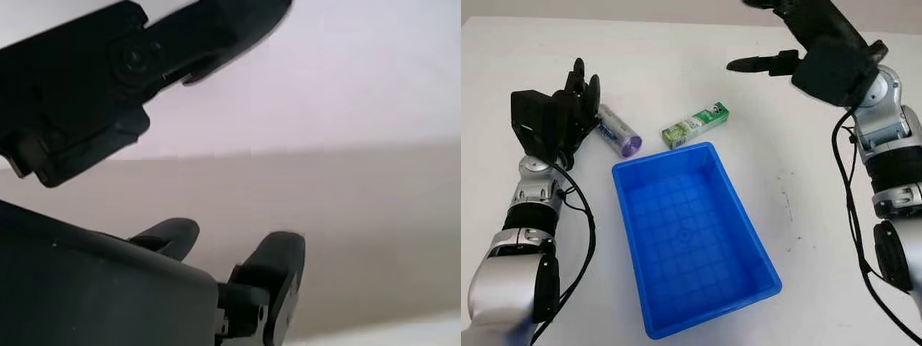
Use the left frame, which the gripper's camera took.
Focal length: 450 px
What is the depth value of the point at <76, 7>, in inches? Its depth is about 12.0 inches.
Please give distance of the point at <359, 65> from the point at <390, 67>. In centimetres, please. Approximately 3.9 centimetres.
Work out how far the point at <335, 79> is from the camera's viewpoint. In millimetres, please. Around 481 millimetres.
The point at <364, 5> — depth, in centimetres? About 37.7 centimetres.
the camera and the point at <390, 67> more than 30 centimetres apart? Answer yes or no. yes
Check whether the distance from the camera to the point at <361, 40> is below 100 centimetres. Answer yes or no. yes
